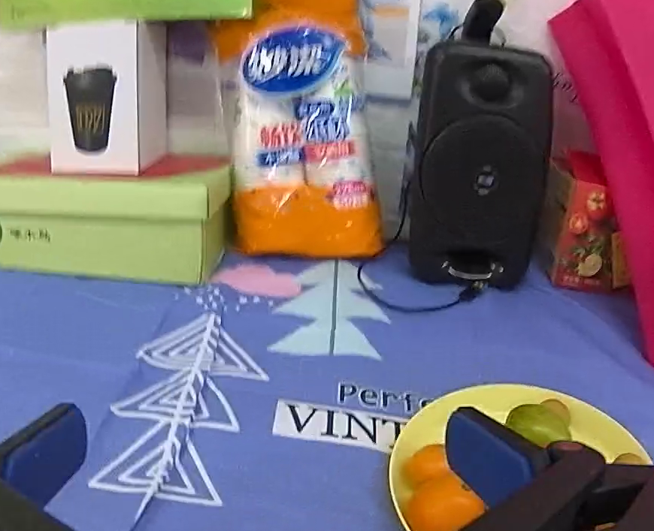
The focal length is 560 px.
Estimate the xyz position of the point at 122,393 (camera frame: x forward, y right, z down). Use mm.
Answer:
(363, -140, 89)

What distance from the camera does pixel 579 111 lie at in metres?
0.574

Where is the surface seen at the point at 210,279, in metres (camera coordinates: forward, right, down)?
(0.516, -0.108, 0.013)

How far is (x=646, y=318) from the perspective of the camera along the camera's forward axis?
0.447m

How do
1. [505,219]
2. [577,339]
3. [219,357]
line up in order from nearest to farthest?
1. [219,357]
2. [577,339]
3. [505,219]

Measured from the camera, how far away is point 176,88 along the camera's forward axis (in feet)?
1.925

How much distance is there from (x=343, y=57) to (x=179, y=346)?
319 mm

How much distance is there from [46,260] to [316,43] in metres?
0.335

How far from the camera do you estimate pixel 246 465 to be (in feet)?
1.055

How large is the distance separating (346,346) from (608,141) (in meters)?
0.320

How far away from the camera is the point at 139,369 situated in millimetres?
389

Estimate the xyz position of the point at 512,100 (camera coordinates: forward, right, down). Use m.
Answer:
(0.472, 0.169, -0.147)

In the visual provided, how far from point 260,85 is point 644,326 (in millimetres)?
422

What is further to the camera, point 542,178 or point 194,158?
point 194,158

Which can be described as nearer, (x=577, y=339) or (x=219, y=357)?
(x=219, y=357)

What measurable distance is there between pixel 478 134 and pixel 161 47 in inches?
12.96

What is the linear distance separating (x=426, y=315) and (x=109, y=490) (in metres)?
0.307

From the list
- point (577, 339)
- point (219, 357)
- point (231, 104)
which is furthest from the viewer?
point (231, 104)

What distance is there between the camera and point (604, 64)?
47.8cm

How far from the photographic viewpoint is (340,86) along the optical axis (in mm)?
532

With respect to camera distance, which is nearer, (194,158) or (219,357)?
(219,357)

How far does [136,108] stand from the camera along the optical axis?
49.1cm

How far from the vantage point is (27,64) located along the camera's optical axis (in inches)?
22.68
